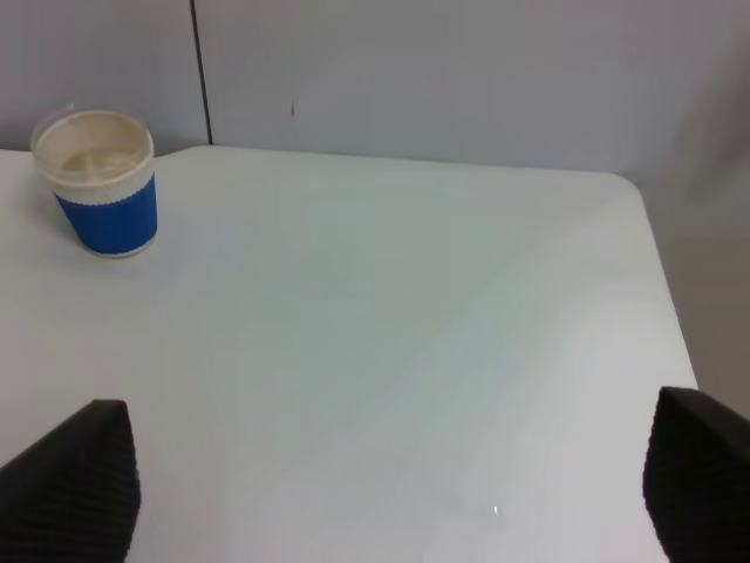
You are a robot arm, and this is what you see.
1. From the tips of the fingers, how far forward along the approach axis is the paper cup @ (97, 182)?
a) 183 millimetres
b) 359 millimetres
b)
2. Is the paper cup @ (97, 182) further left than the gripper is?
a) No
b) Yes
b)
